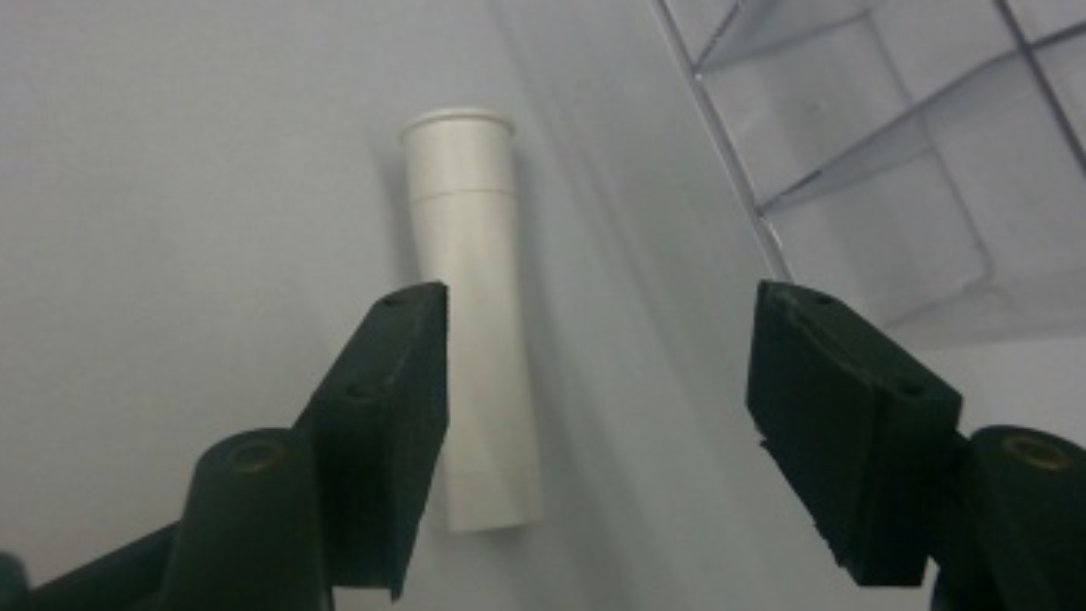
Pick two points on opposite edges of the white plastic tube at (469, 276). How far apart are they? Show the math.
Physical span ≈ 8.8 cm
Edges: (455, 108), (490, 526)
Apparent span = √((490 − 455)² + (526 − 108)²) = 419 px
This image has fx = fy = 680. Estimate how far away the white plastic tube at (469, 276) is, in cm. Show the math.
Distance = focal length × physical span ÷ apparent span = 680 × 8.8 ÷ 419 = 14.3 cm
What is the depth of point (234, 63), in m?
0.168
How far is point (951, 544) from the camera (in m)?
0.068
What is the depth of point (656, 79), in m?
0.178
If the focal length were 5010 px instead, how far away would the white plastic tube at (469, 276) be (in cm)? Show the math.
Distance = focal length × physical span ÷ apparent span = 5010 × 8.8 ÷ 419 = 105.2 cm
